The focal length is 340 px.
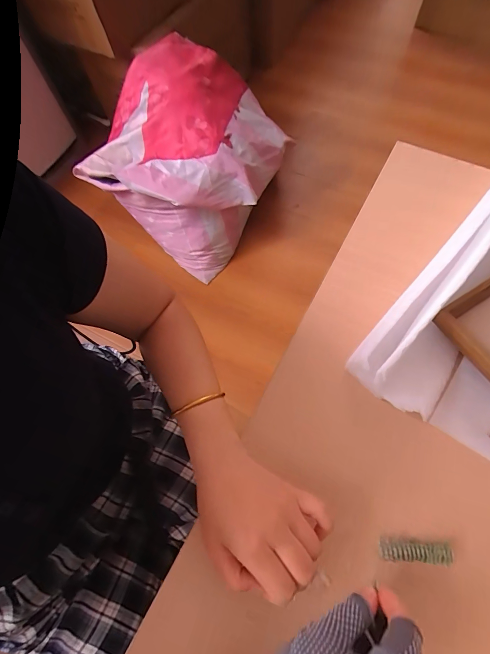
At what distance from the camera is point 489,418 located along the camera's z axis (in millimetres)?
348

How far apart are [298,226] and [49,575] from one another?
1.28m

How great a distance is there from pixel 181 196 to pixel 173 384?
2.774ft

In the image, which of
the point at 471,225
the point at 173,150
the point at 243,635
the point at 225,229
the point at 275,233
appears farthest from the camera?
the point at 275,233

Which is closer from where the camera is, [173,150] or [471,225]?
[471,225]

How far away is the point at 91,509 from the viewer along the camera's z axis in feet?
1.38

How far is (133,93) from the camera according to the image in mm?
1120

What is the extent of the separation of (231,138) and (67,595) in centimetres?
114.1

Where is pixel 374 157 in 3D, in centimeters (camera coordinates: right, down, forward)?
(54.6, -71.2, 144.0)

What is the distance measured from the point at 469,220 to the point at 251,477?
389mm

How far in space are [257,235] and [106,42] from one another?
0.79 m

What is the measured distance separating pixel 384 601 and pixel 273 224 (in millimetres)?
1255

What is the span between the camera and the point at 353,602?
0.26 metres

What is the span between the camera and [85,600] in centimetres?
45.3

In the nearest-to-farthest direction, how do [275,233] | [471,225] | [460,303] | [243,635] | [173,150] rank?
[243,635] → [460,303] → [471,225] → [173,150] → [275,233]

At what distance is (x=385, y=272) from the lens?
1.413 ft

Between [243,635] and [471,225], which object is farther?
[471,225]

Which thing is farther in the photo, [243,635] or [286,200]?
[286,200]

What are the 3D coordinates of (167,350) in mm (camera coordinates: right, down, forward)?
(-87, 26, 384)

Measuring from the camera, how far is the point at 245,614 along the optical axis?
0.30m

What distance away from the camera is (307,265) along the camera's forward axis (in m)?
1.30

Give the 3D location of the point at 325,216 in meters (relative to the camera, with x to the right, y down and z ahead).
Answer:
(0.325, -0.448, 1.388)

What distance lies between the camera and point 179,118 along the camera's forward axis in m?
1.03
